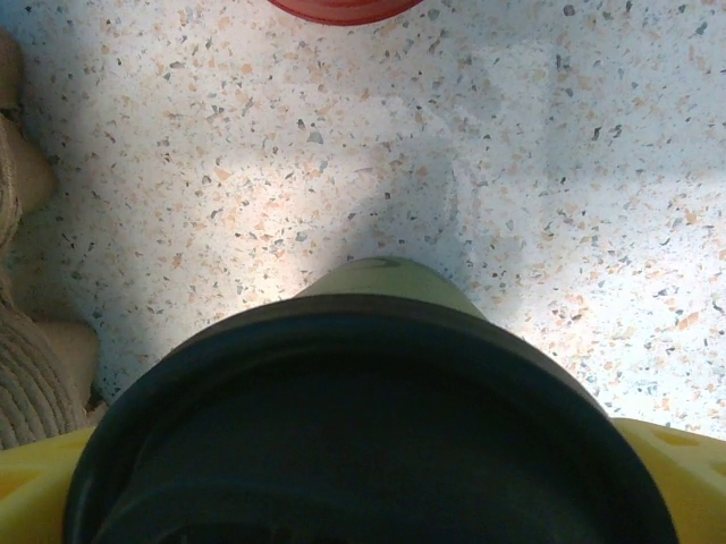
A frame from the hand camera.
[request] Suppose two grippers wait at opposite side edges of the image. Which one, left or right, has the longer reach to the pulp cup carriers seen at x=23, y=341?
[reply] Right.
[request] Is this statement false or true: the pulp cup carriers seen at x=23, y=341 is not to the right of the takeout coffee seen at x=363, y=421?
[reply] True.
